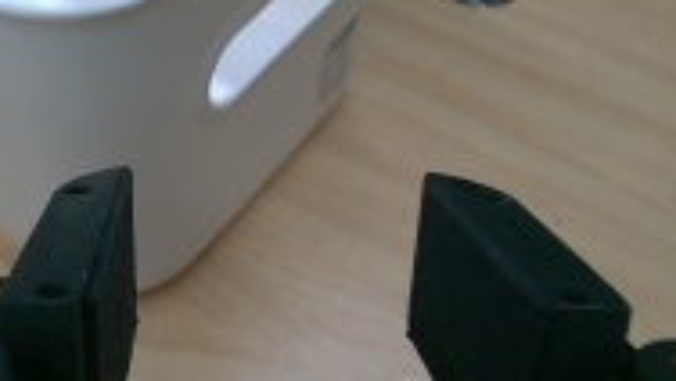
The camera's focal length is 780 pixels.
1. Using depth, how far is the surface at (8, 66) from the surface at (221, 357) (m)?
My estimate is 0.138 meters.
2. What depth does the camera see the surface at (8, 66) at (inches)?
I'd say 7.4 inches.
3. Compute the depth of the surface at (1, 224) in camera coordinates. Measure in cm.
Looks like 29.1 centimeters.
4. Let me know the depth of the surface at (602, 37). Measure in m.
I'd estimate 0.411 meters.
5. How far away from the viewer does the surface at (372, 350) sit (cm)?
29.2 centimeters.
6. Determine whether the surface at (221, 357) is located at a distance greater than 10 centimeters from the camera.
yes
